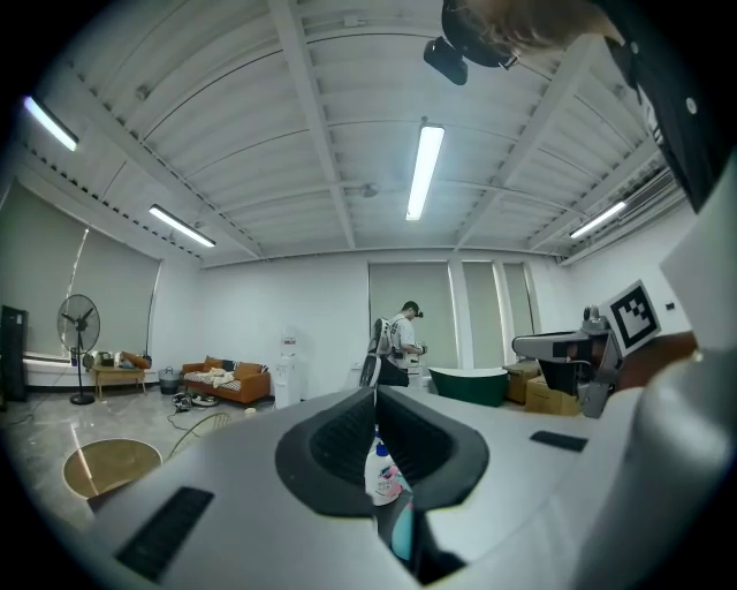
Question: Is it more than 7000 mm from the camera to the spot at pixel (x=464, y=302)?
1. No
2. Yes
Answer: 1

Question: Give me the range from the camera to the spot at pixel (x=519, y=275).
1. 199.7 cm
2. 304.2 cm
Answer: 2

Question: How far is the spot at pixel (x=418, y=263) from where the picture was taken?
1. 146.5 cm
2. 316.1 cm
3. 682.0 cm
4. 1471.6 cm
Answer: 2

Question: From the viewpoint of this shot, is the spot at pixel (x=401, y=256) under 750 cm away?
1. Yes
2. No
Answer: 1

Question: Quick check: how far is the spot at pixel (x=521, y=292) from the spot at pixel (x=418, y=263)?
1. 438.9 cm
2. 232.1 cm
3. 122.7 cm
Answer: 2

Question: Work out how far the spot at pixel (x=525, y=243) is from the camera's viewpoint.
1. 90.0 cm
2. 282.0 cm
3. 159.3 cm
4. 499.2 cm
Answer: 2

